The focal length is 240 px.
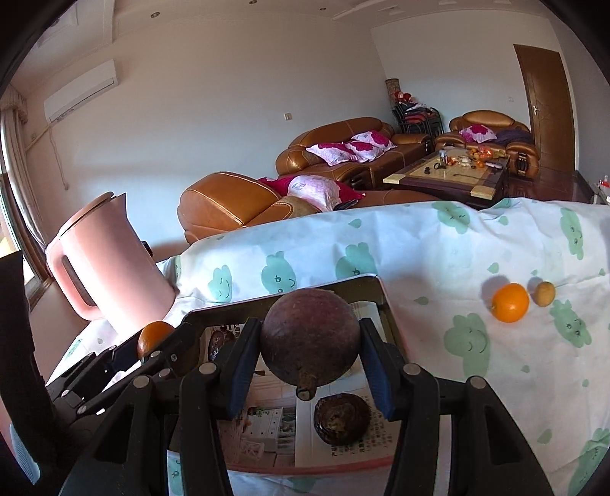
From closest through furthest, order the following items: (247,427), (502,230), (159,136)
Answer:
(247,427) < (502,230) < (159,136)

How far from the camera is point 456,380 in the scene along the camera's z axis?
13.3 centimetres

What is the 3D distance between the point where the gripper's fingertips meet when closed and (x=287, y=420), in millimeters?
89

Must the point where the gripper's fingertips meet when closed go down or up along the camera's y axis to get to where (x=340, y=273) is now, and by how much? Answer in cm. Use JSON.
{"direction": "up", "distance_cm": 2.5}

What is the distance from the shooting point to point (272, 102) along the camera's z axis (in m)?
2.240

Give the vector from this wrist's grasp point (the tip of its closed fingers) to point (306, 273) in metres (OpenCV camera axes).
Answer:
(-0.002, -0.024, 0.131)

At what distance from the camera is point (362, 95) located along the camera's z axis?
2.951 m

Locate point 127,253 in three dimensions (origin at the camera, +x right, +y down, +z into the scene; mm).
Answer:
(-268, -13, 273)

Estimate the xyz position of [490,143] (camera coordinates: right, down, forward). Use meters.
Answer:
(2.345, -1.531, 2.011)

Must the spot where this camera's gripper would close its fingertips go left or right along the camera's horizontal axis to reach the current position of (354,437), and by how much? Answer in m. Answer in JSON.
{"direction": "right", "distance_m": 0.029}

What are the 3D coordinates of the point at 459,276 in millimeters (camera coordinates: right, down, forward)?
(154, 14, 201)

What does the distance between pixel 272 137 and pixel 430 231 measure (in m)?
2.643

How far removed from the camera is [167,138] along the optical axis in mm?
1718

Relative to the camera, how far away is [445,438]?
3.94 inches

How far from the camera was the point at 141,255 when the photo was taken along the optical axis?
11.92 inches

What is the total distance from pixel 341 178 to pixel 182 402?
6.573 ft

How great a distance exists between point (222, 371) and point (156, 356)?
6.5 cm

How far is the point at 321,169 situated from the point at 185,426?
222.5cm

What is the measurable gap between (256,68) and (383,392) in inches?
120.22

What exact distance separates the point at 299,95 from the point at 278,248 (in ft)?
9.800

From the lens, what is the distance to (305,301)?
0.106m

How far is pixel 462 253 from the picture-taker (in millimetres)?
198

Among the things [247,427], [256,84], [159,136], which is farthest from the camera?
[256,84]

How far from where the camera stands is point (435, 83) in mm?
2635

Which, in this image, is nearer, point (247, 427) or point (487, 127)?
point (247, 427)

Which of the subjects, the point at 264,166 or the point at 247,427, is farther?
the point at 264,166
